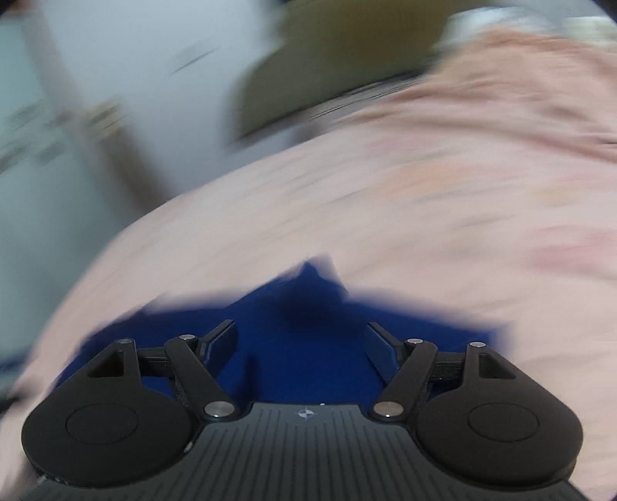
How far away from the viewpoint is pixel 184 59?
1073 mm

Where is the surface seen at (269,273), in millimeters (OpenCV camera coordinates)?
(-35, 14, 272)

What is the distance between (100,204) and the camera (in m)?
1.254

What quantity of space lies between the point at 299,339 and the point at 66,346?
0.465 metres

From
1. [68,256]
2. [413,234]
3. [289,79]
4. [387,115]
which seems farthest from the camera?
[289,79]

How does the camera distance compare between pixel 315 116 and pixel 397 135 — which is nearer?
pixel 397 135

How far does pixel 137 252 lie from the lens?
52.4 centimetres

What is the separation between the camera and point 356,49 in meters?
1.086

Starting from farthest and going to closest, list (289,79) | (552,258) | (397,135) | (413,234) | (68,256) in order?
(289,79) → (68,256) → (397,135) → (413,234) → (552,258)

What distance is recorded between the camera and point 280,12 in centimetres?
95.9

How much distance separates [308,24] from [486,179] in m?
1.277

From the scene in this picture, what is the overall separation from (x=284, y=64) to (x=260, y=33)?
0.221m

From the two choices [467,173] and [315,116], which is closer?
[467,173]

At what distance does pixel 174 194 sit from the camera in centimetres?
145.6

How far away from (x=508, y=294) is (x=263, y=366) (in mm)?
158

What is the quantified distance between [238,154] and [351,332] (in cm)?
139.9

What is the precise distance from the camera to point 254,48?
1.091 meters

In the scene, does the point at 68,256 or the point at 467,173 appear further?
the point at 68,256

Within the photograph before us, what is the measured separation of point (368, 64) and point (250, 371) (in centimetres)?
143.5

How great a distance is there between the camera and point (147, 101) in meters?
1.157

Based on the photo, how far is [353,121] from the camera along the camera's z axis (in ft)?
1.822

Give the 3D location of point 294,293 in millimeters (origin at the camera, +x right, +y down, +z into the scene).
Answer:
(-9, 28, 227)

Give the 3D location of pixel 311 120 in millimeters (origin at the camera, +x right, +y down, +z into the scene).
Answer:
(22, -526, 1011)
